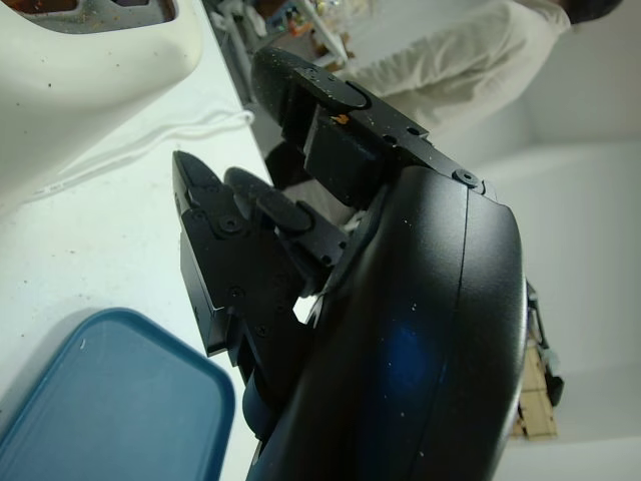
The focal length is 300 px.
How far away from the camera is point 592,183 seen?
3.08 metres

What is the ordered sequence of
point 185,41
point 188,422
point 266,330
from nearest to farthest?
point 266,330 → point 185,41 → point 188,422

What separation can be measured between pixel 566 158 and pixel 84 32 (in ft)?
13.87

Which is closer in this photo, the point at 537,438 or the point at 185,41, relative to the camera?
the point at 185,41

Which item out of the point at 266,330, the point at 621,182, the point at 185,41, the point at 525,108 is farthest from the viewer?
the point at 525,108

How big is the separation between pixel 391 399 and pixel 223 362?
0.31m

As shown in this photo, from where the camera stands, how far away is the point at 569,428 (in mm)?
3191

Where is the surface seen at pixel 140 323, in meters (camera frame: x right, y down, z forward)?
(-0.138, 0.072, 0.246)

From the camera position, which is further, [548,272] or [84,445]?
[548,272]

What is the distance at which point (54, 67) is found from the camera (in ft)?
0.23

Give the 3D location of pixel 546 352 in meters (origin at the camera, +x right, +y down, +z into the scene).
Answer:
(2.739, 1.350, 3.436)

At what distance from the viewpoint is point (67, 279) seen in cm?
21.6

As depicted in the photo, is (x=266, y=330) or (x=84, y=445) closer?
(x=266, y=330)

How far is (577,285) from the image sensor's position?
127.97 inches

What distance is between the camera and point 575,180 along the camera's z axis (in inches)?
123.06

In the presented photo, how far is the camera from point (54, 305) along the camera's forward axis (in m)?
0.20

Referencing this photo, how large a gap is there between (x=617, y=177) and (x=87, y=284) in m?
4.36

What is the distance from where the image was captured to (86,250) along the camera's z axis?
0.768 ft

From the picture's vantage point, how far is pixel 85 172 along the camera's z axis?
25.1 centimetres

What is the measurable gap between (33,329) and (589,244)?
14.210ft

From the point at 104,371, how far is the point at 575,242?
4236 millimetres

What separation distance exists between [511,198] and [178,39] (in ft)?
13.14

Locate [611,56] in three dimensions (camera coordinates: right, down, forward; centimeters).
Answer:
(287.1, -169.8, 272.5)
